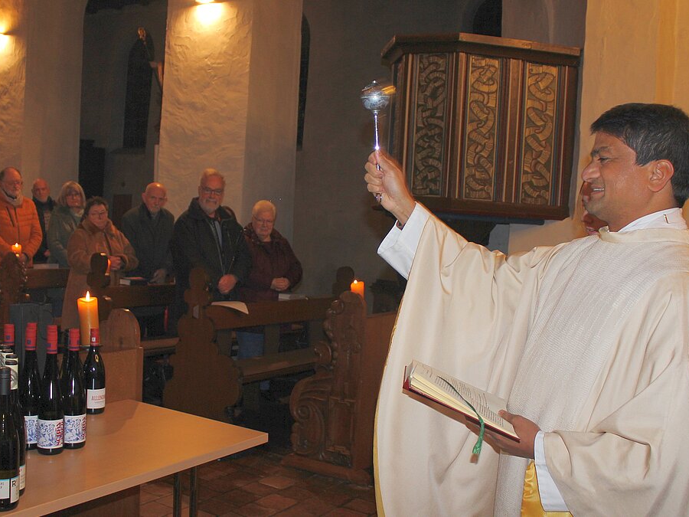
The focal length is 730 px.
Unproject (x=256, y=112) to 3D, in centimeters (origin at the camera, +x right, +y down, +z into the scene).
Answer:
(-90, -149, 746)

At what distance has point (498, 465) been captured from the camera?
2165 millimetres

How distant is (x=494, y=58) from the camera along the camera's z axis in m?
4.38

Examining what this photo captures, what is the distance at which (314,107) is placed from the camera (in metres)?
10.9

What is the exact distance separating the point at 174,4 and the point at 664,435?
24.0ft

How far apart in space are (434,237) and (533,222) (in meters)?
2.70

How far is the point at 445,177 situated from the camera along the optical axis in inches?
170

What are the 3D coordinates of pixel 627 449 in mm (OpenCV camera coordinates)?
(637, 431, 1669)

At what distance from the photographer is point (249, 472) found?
4.31 meters

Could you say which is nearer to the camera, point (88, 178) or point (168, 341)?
point (168, 341)

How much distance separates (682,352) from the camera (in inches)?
67.1

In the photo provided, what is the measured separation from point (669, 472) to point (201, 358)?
3.44m

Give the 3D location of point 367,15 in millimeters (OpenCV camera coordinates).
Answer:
(321, -3463, 10473)

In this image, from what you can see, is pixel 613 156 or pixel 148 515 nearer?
pixel 613 156

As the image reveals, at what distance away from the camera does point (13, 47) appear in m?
9.91

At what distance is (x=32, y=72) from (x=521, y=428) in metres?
9.80

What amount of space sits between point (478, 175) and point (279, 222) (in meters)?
3.61

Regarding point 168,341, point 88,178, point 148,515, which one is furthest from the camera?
point 88,178

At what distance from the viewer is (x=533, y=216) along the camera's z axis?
4.56m

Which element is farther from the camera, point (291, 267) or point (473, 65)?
point (291, 267)

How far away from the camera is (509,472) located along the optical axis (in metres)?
2.07

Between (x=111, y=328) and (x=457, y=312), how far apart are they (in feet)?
5.05

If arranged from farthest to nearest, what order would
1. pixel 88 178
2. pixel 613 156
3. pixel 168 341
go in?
pixel 88 178, pixel 168 341, pixel 613 156
